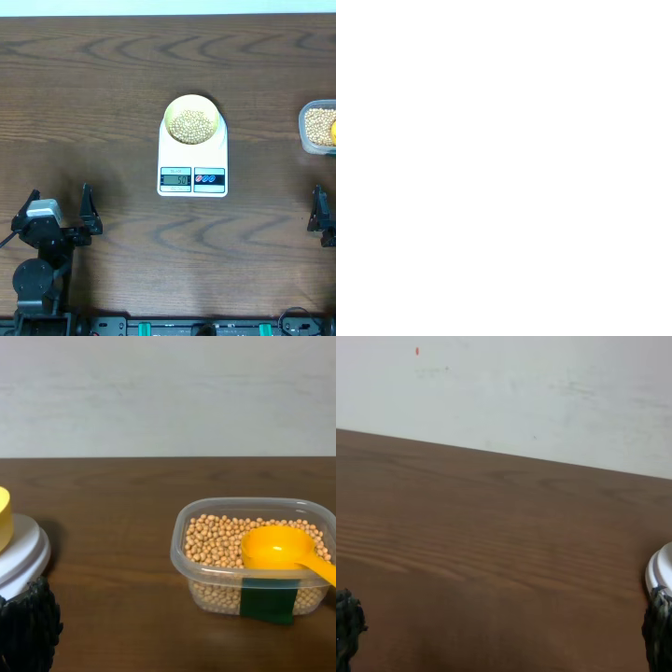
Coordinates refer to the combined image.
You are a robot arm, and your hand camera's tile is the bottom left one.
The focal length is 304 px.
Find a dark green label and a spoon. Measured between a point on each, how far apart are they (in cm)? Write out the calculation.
Dark green label: pixel (265, 602), depth ≈ 26.1 cm
Spoon: pixel (280, 546), depth ≈ 29.2 cm
Offset across the image ≈ 4.9 cm
Depth offset = 29.2 − 26.1 = 3.1 cm
Total distance = √(offset across the image² + depth offset²) = √(4.9² + 3.1²) = 5.8 cm
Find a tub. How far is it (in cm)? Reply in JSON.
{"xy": [184, 560], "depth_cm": 25.1}
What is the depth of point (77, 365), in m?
0.535
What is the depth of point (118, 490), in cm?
50.7
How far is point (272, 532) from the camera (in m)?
0.297
